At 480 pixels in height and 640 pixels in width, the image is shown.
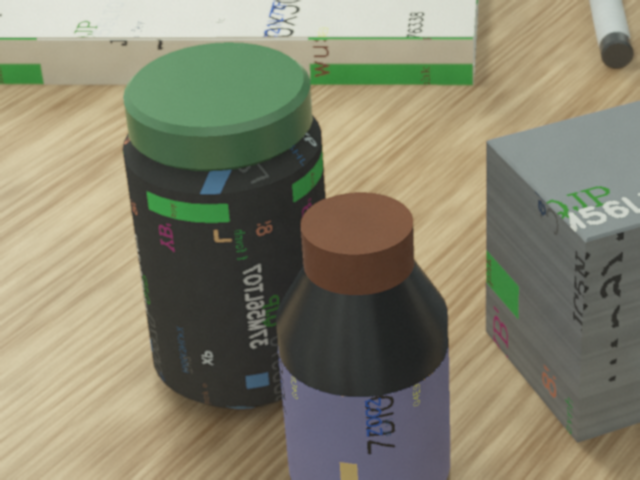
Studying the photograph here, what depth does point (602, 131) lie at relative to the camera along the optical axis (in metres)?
0.510

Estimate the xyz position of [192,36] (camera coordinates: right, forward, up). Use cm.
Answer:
(-5.5, 69.9, 8.7)

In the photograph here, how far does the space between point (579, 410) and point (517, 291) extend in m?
0.044

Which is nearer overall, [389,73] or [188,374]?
[188,374]

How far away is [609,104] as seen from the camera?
0.677 meters

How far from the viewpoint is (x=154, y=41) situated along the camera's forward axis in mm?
701

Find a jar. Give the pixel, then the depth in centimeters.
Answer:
(220, 211), 47.7 centimeters

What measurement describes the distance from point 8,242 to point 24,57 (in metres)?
0.126

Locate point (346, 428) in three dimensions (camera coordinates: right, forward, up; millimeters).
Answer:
(7, 443, -51)

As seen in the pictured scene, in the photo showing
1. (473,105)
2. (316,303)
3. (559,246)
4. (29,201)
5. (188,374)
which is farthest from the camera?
(473,105)

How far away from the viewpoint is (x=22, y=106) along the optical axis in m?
0.703

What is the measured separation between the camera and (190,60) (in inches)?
19.71

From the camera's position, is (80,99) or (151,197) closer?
(151,197)

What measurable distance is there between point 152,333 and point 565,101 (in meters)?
0.238

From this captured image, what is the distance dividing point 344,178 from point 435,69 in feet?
0.271

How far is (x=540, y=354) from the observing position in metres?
0.513

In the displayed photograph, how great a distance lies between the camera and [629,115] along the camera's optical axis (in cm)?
51.7

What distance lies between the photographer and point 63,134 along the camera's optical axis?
68.1 cm
